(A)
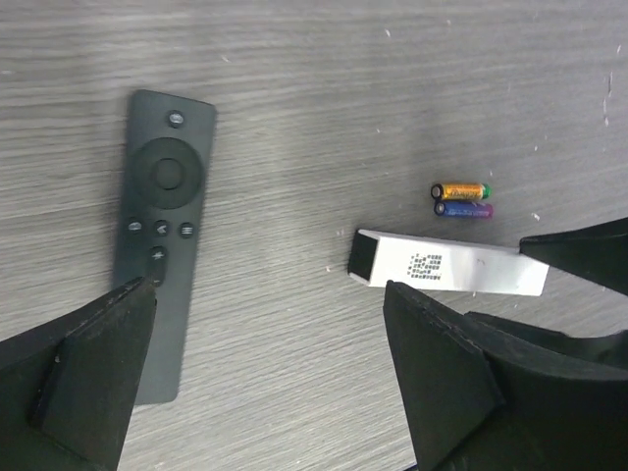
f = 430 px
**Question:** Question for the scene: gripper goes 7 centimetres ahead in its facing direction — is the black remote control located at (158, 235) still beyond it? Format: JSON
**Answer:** {"value": false}

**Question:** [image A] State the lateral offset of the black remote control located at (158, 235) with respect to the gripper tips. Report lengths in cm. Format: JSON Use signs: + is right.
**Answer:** {"right_cm": -5.0}

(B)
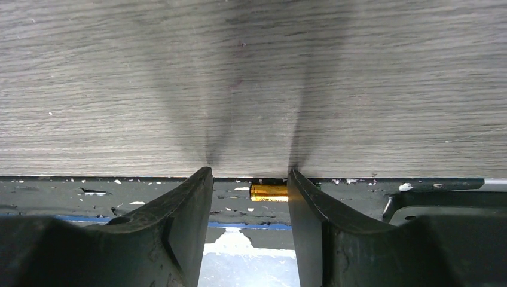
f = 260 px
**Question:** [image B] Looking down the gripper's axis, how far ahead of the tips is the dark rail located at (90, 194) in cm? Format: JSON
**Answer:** {"value_cm": 1.4}

